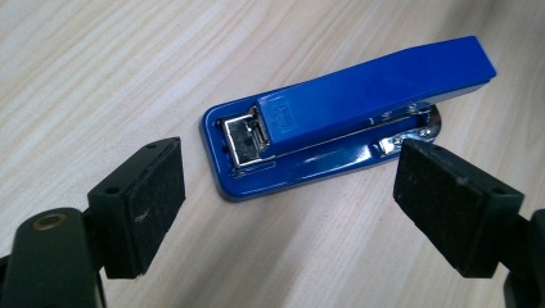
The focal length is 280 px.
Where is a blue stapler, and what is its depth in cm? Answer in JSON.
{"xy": [319, 128], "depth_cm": 11.7}
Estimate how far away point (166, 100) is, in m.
0.148
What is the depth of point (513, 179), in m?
0.179
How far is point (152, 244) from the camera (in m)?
0.076
